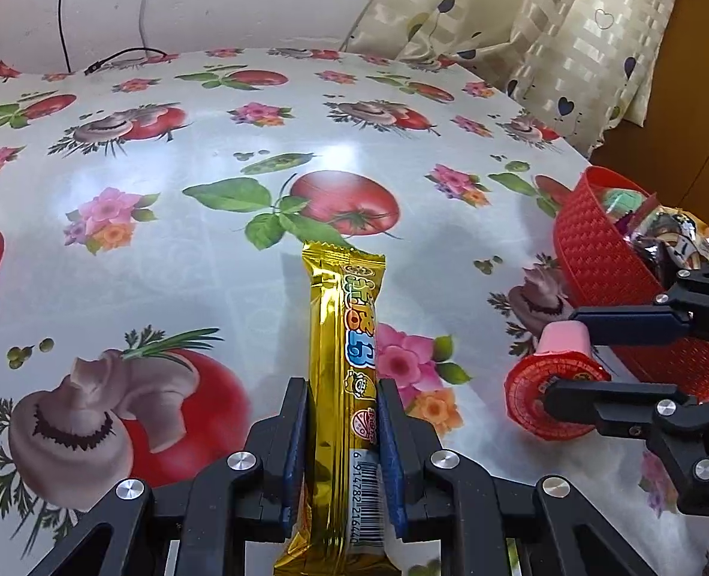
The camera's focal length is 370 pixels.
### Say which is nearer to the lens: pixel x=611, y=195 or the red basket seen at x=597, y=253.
The red basket seen at x=597, y=253

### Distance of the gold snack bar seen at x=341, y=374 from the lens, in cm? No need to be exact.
Approximately 11 centimetres

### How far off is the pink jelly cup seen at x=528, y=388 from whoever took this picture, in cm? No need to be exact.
Approximately 13 centimetres

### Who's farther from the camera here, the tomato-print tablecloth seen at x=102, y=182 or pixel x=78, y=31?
Pixel x=78, y=31

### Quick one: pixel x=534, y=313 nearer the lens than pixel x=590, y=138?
Yep

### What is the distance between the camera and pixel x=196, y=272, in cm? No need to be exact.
Approximately 16 centimetres

